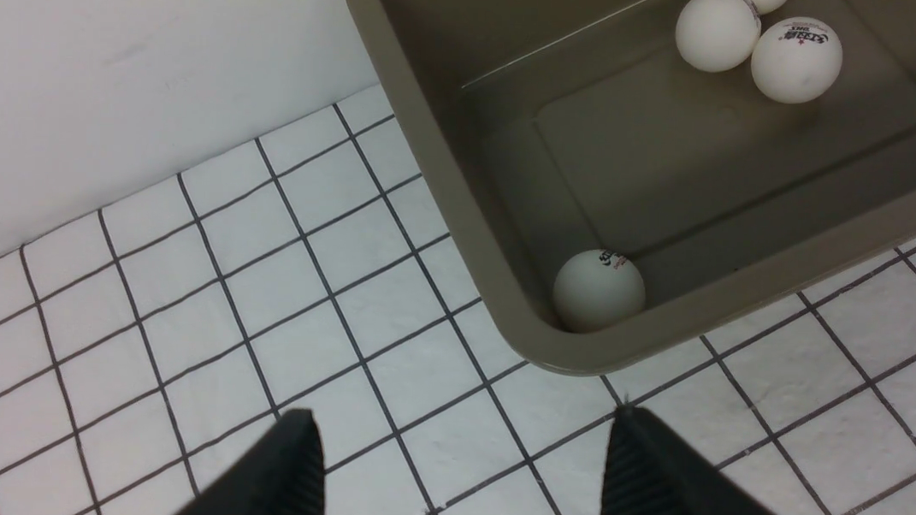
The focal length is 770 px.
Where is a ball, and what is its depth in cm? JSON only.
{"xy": [718, 31], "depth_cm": 37.9}
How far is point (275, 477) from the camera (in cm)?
9.2
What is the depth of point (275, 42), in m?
0.381
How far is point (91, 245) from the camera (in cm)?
42.7
